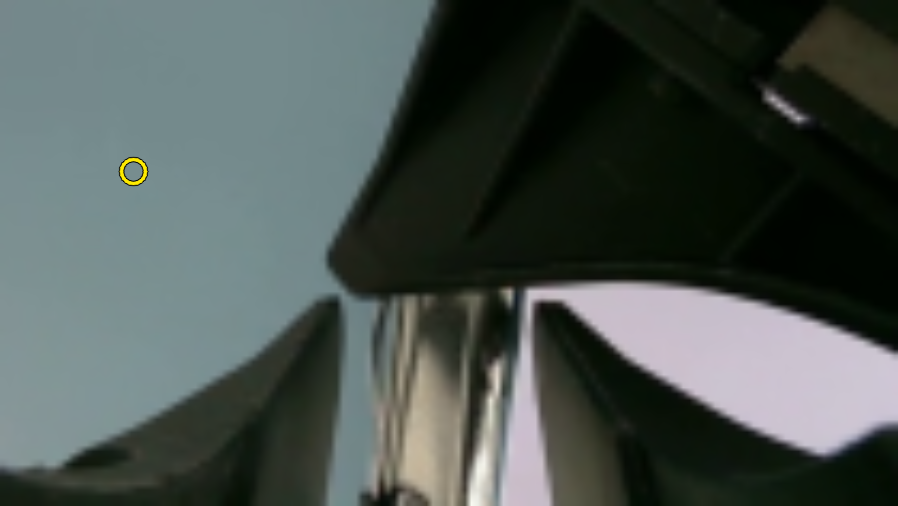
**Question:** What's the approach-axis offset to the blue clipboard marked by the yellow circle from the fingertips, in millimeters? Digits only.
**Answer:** 63

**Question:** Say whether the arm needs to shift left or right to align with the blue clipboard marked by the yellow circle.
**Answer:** left

